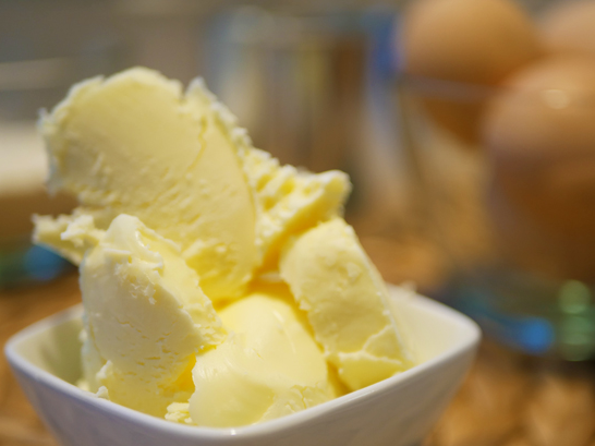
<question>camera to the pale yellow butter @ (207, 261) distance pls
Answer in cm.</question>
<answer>Close to 22.4 centimeters.</answer>
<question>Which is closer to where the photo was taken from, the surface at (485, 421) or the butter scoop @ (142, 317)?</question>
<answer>It looks like the butter scoop @ (142, 317) is nearer.</answer>
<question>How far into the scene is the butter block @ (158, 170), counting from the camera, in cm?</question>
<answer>I'd say 22.7 centimeters.</answer>
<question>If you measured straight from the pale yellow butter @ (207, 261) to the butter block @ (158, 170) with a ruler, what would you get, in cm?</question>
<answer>They're about 2.2 centimeters apart.</answer>
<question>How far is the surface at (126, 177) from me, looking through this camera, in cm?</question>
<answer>22.7 centimeters or so.</answer>
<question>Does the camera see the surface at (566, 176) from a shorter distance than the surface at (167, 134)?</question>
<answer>No</answer>
